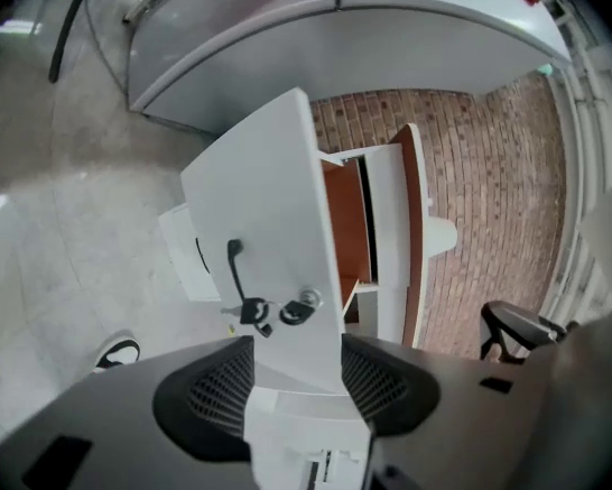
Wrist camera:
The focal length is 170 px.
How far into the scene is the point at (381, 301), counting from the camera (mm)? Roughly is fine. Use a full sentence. The point at (381, 301) is at a depth of 383 millimetres.
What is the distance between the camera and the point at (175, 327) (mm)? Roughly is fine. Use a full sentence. The estimated depth of the point at (175, 327) from the camera is 460 millimetres.
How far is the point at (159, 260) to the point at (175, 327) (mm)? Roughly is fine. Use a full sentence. Measured in 3D, the distance from the point at (159, 260) to the point at (175, 327) is 243 millimetres.
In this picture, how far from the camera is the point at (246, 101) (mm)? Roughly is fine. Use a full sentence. Measured from the camera, the point at (246, 101) is 518 millimetres away.
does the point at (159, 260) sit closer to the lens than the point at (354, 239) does No
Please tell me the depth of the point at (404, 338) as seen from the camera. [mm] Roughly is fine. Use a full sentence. The range from the camera to the point at (404, 338) is 373 millimetres.
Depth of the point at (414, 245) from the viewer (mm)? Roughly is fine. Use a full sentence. The camera sees the point at (414, 245) at a depth of 305 millimetres.
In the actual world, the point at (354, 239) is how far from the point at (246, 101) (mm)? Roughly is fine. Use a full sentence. The point at (354, 239) and the point at (246, 101) are 646 millimetres apart.
